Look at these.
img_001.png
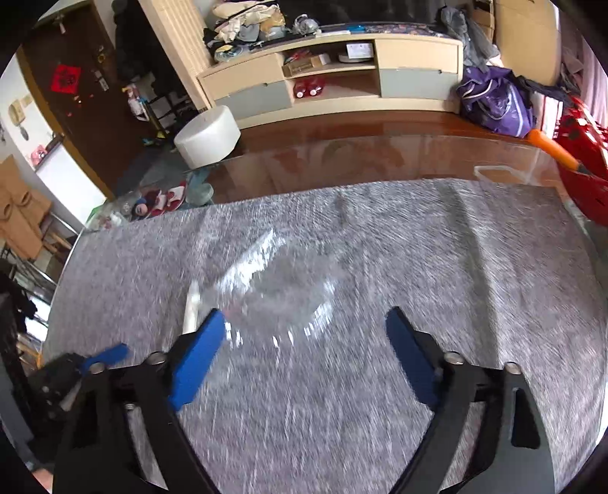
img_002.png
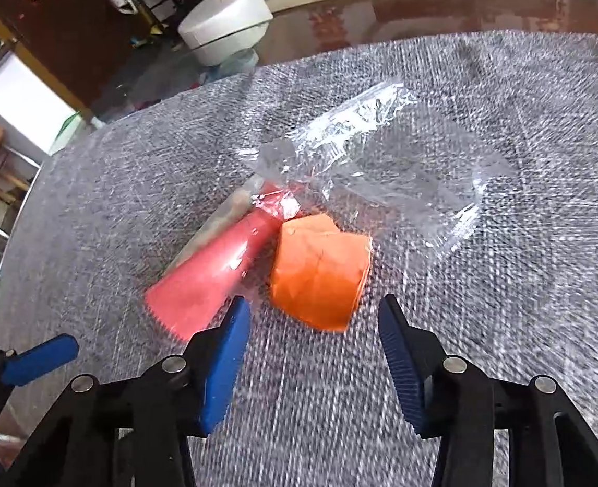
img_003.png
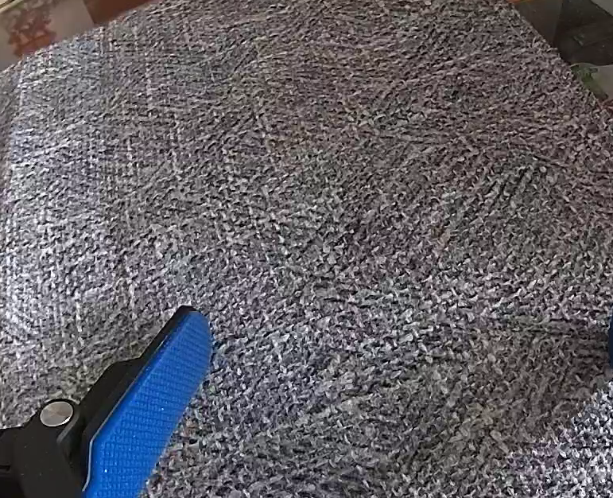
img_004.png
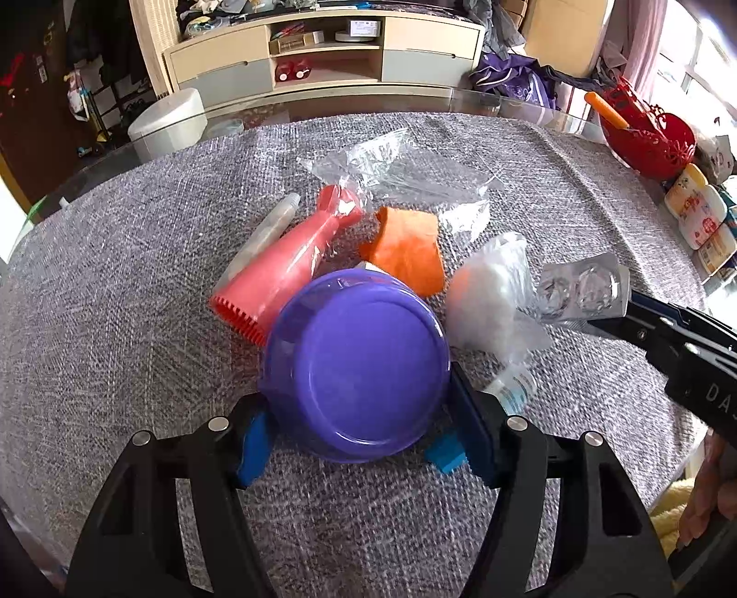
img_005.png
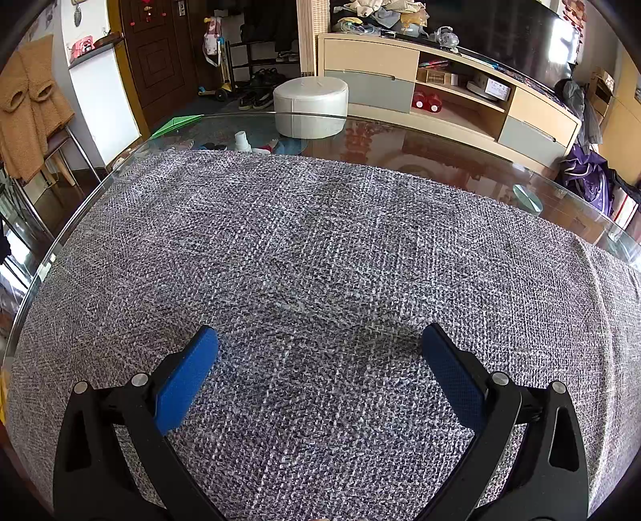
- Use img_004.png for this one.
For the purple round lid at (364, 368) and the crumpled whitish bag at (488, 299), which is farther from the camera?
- The crumpled whitish bag is the more distant one.
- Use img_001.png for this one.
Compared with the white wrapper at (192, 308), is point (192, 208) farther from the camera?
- Yes.
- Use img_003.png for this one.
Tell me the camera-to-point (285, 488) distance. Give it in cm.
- That's 10.4 cm.
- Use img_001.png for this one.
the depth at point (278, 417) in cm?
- 14.7 cm.
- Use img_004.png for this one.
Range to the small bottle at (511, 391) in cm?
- Around 10.6 cm.
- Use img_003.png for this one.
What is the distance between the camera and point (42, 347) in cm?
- Roughly 12.9 cm from the viewpoint.
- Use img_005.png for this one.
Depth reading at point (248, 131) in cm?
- Maybe 26.2 cm.
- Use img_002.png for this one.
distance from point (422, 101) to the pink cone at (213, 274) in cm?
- Roughly 15.8 cm in a straight line.
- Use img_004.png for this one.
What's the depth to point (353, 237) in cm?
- It's roughly 16.1 cm from the lens.
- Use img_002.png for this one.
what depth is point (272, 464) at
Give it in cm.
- Roughly 12.7 cm.
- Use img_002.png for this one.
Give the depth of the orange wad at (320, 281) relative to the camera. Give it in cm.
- It's 13.2 cm away.
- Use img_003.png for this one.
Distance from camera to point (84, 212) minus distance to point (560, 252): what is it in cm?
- By about 3.6 cm.
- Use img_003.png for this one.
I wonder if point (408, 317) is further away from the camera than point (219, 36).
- No.
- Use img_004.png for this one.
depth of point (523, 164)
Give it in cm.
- I'd estimate 22.1 cm.
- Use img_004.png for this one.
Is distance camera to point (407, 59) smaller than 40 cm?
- No.
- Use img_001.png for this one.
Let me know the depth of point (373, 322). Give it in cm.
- 17.4 cm, roughly.
